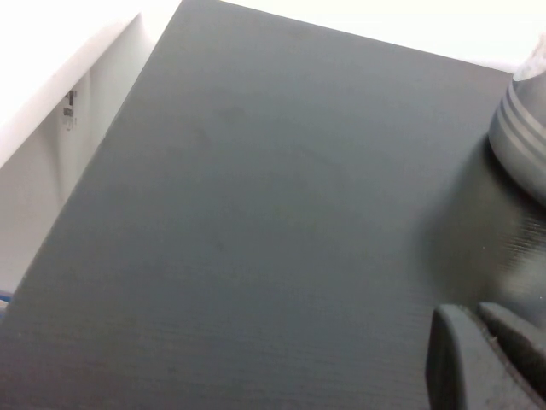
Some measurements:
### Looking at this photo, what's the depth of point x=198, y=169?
About 326 mm.

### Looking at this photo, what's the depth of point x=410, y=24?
About 570 mm.

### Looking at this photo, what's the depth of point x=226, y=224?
About 297 mm.

